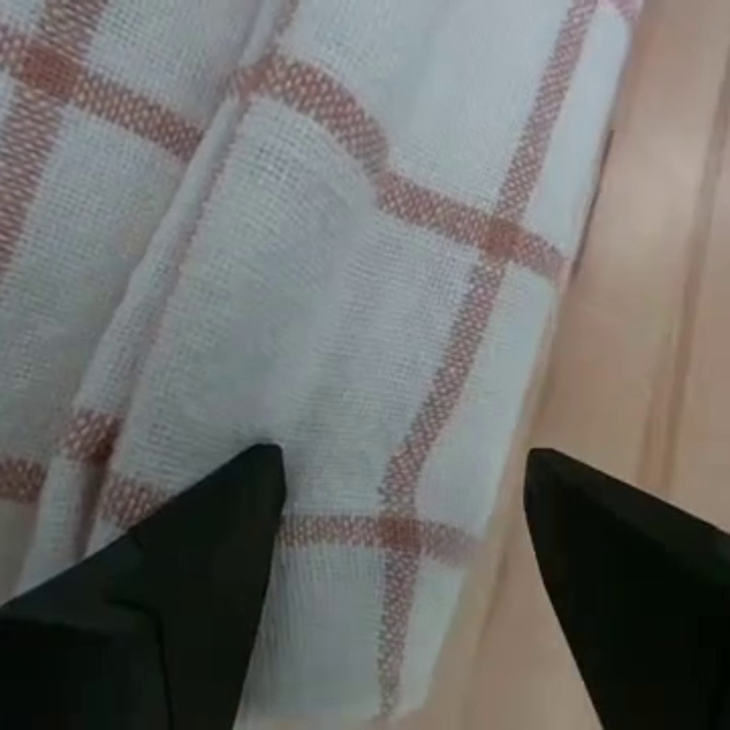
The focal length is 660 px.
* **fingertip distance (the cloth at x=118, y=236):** 0.061 meters
